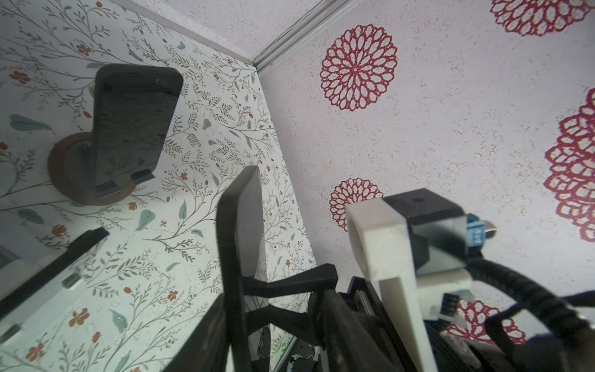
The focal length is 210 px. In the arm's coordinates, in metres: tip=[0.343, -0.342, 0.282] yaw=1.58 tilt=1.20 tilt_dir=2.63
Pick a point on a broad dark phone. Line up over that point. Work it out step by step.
Broad dark phone: pixel (137, 92)
Going straight down, the gripper lands at: (91, 303)
Error right in the picture ≈ -0.061 m (as if seen from straight overhead; perspective puts the point's pixel right of the landing spot)
Error up in the picture ≈ 0.148 m
Picture right, in the arm's axes = (cos(yaw), sin(yaw)) = (cos(1.58), sin(1.58)) = (-0.009, 1.000)
Picture up, in the arm's axes = (-sin(yaw), cos(yaw)) = (-1.000, -0.009)
Move = error right · picture right + error up · picture up = -0.061 · (-0.009, 1.000) + 0.148 · (-1.000, -0.009) = (-0.147, -0.062) m
Target = tip + move = (0.343, -0.342) + (-0.147, -0.062) = (0.196, -0.404) m
Distance to move = √((-0.147)² + (-0.062)²) = 0.160 m
Already lined up (within 0.02 m)? 0.160 ≥ 0.02, so no
